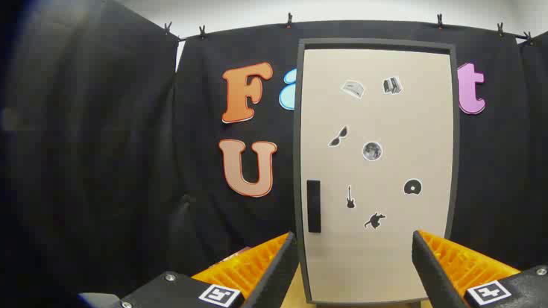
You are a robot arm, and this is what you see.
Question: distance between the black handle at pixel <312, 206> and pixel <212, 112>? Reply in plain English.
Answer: They're about 92.4 cm apart.

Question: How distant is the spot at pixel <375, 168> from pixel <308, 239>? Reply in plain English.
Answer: roughly 25.6 cm

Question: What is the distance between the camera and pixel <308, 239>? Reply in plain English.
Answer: Roughly 55.9 cm.

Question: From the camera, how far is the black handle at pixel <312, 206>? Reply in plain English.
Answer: Roughly 52.3 cm from the viewpoint.

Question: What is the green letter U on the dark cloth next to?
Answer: The letter U is not green but a peachy tan, and it is just below the letter F.

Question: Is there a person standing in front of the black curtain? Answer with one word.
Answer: No

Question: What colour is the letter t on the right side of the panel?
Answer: The letter t is pink.

